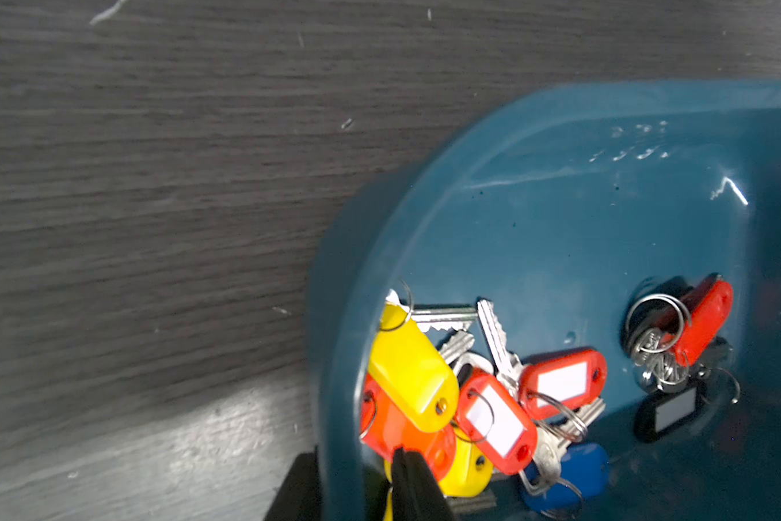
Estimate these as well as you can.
Question: Whether the red-tagged key at pixel (494, 420) is to the gripper's right. Return JSON.
Answer: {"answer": true}

Question: How far forward along the gripper's pointing direction does the yellow tag at pixel (409, 369) sit relative to the gripper's fingertips (inches)? Return JSON.
Answer: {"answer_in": 1}

Question: Should the TCP slide left or right to align with the yellow tag at pixel (409, 369)? Return JSON.
Answer: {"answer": "right"}

